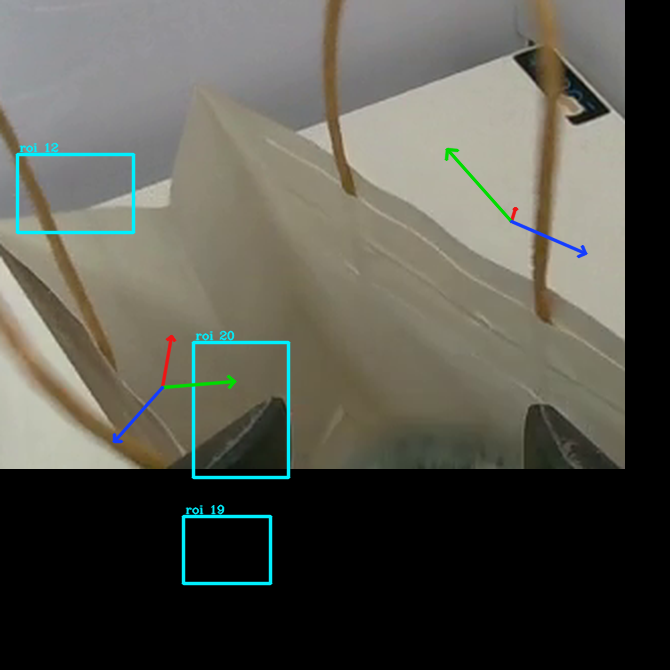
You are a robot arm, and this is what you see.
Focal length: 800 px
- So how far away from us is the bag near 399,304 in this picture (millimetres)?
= 251
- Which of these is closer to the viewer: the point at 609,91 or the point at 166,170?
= point at 609,91
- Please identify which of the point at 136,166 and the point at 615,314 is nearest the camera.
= point at 615,314
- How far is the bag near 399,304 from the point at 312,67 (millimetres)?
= 492
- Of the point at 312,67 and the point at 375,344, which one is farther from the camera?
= point at 312,67
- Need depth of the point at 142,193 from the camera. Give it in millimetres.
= 682
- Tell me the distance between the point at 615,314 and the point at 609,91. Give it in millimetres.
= 228
